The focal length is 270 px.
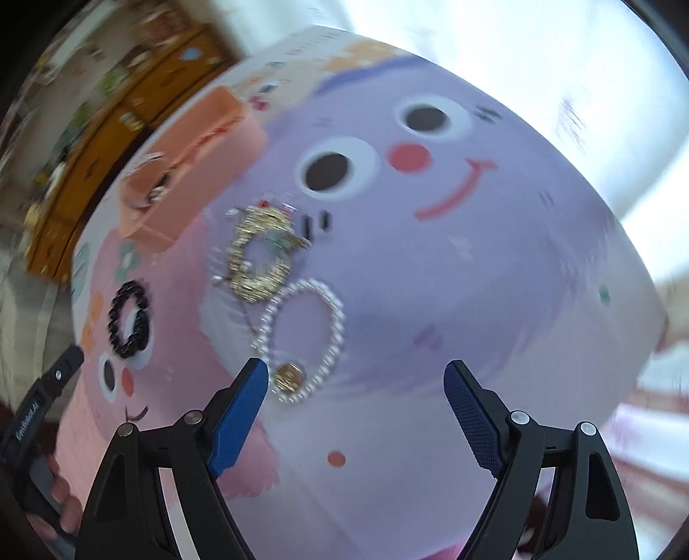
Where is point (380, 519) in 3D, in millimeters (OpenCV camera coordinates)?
(18, 159, 138)

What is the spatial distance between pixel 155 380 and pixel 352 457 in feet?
0.643

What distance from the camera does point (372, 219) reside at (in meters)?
0.178

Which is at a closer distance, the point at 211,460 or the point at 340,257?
the point at 211,460

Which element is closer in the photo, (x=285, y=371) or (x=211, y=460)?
(x=211, y=460)

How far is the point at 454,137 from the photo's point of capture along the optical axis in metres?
0.179

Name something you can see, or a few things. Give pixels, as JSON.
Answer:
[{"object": "pearl bracelet", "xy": [301, 340]}]

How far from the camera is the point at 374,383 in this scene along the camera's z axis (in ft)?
0.518

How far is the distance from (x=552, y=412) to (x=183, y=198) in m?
0.341

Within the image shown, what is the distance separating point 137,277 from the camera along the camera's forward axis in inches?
8.57

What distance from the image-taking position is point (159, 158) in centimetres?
22.3

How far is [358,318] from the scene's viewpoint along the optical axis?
167 millimetres

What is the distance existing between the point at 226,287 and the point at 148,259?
12.9 centimetres

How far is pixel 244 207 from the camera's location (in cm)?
20.1

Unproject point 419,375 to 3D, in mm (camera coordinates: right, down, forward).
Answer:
(39, 48, 154)

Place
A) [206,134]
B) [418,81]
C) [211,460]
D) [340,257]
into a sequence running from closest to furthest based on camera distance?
[211,460] → [340,257] → [418,81] → [206,134]

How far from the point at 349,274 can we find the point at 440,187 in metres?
0.092

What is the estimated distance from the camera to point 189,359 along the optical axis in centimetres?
18.6
